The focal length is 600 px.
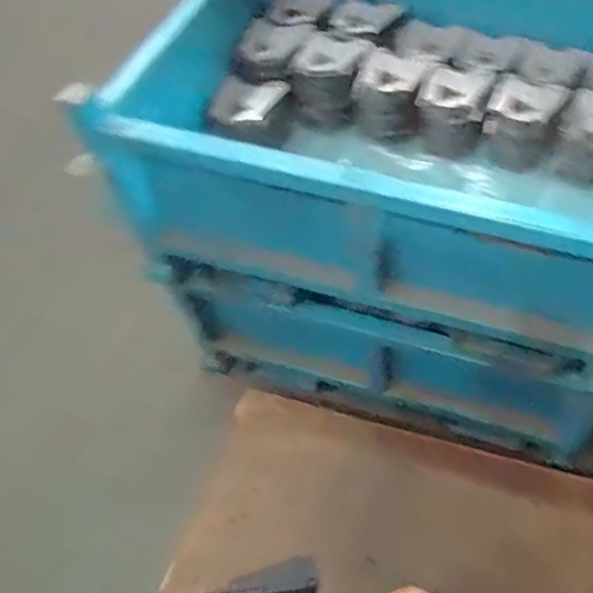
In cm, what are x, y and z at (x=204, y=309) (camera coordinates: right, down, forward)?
(-18.5, 1.8, 136.5)

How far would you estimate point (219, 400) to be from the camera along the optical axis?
1610 millimetres

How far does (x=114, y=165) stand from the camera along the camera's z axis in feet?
3.342

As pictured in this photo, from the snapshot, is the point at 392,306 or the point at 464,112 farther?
the point at 392,306

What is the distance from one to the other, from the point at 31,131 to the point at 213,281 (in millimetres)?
489

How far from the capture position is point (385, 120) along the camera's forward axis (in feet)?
3.847

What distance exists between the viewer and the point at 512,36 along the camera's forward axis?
122.6 centimetres

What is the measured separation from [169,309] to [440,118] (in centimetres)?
67.5

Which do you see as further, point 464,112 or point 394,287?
point 394,287

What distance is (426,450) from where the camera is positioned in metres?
1.303

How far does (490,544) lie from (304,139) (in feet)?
2.956

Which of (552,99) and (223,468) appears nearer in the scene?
(552,99)

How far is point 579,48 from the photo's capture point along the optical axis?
3.836 feet

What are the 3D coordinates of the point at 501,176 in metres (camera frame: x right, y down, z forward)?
(0.430, -0.251, 1.188)

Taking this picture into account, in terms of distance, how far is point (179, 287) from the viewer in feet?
4.227

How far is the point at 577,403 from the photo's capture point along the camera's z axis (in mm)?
1326

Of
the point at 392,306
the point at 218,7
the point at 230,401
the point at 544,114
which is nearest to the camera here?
the point at 544,114

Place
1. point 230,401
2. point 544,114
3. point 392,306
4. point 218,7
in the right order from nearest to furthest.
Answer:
1. point 544,114
2. point 218,7
3. point 392,306
4. point 230,401

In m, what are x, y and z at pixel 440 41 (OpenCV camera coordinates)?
(0.304, -0.543, 1.186)

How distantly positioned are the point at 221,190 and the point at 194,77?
0.289m

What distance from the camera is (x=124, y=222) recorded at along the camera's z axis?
1.120m

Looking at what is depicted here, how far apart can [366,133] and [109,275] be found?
1.838ft

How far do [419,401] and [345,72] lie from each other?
30.15 inches
